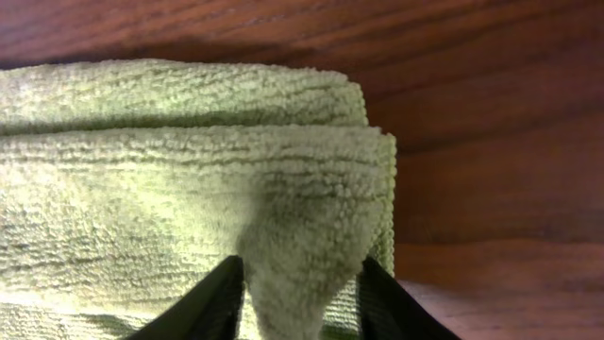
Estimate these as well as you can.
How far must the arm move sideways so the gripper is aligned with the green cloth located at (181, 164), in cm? left: 3.3 cm
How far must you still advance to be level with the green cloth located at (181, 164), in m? 0.007 m
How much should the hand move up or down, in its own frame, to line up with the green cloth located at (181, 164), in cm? up: 3.6 cm
